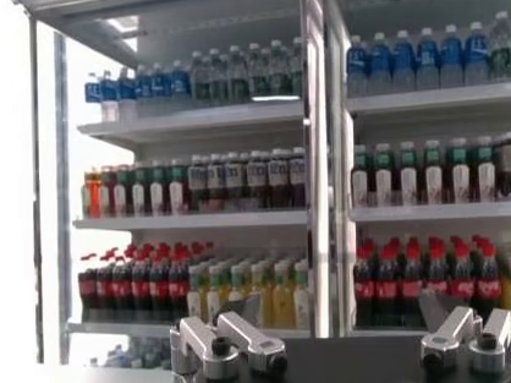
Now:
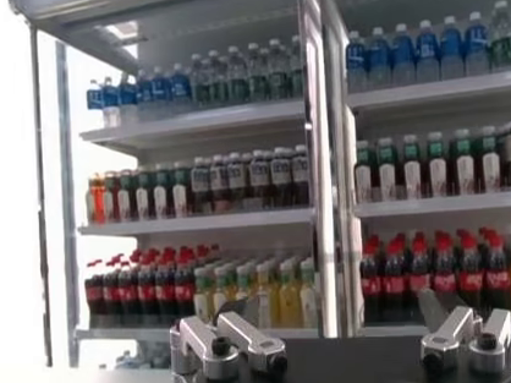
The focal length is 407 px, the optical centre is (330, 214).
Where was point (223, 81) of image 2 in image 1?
[222, 80]
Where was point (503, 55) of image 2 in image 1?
[502, 66]
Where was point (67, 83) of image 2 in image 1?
[66, 75]
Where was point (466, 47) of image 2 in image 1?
[466, 56]
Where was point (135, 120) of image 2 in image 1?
[133, 115]
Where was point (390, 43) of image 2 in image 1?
[391, 49]
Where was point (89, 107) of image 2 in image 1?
[87, 100]
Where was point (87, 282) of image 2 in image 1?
[80, 275]
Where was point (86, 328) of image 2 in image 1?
[78, 322]
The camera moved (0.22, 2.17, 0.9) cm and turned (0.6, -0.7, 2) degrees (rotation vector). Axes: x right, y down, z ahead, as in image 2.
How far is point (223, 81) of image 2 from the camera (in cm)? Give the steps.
Match in image 1: (222, 80)
Lens distortion: small
Corrected for the turn = (222, 80) rotated by (-0.6, 0.7, -2) degrees = (223, 89)
Parallax in y = 89 - 81 = 8 px, too small to triangulate
Depth ≈ 136.4 cm
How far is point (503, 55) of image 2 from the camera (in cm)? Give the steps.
Match in image 1: (502, 66)
Lens distortion: small
Corrected for the turn = (502, 66) rotated by (-0.6, 0.7, -2) degrees = (502, 64)
Parallax in y = 64 - 55 = 9 px, too small to triangulate
Depth ≈ 118.4 cm
